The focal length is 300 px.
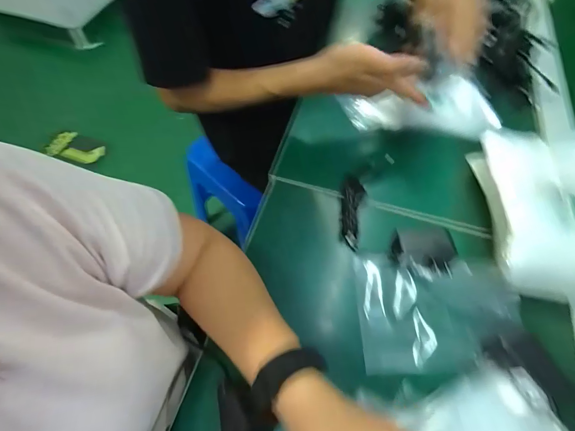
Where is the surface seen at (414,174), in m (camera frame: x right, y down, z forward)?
(0.205, -0.066, 0.492)

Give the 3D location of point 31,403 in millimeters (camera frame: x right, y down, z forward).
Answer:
(-133, 98, 158)

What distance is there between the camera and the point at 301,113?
0.484m

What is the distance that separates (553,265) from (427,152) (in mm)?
221

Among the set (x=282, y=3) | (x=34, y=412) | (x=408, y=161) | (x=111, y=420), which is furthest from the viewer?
(x=408, y=161)

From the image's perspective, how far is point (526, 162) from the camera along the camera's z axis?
39.7 centimetres

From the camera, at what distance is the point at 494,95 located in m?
0.582

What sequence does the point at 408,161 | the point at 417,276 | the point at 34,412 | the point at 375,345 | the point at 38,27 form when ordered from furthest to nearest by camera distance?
the point at 38,27
the point at 408,161
the point at 417,276
the point at 375,345
the point at 34,412

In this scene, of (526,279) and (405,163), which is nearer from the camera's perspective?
(526,279)

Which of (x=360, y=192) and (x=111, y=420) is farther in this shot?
(x=360, y=192)

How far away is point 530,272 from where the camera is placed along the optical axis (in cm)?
38.1

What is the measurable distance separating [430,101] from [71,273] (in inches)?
22.58

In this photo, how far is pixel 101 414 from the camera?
7.34 inches

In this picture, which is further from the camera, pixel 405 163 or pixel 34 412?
pixel 405 163

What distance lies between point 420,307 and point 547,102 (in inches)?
18.85

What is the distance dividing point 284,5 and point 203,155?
0.469m

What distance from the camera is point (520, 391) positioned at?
30.6 centimetres

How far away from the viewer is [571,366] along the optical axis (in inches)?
13.00

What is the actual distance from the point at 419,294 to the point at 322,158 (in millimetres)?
235

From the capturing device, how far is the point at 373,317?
0.358m

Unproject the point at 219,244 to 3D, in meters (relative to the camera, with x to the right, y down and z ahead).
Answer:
(-0.074, 0.031, 0.329)

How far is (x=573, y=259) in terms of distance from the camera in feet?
1.198

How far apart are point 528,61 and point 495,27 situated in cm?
8.7
